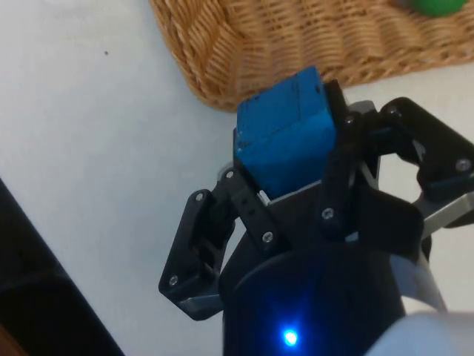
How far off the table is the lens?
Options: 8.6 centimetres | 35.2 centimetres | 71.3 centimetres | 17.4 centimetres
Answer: 35.2 centimetres
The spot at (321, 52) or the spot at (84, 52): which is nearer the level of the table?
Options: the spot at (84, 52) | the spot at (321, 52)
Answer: the spot at (84, 52)
